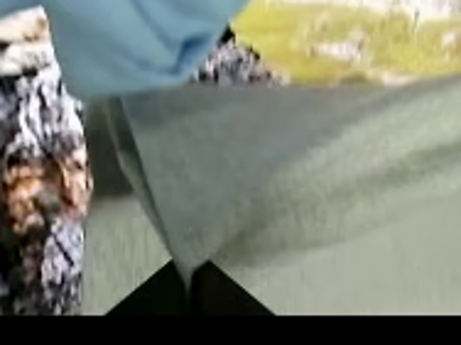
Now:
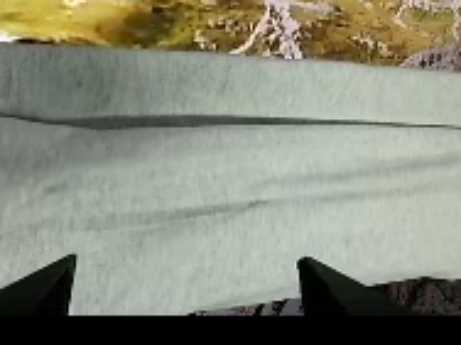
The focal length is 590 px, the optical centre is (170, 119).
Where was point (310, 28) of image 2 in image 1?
hidden
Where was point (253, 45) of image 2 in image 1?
hidden
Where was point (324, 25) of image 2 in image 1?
hidden
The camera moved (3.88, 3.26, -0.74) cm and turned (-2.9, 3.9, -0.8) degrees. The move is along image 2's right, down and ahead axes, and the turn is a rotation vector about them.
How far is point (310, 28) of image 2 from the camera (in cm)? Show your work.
Match in image 1: hidden, so can't triangulate
Depth: about 35.5 cm
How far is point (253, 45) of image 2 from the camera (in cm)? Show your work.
Match in image 1: hidden, so can't triangulate
Depth: about 34.0 cm
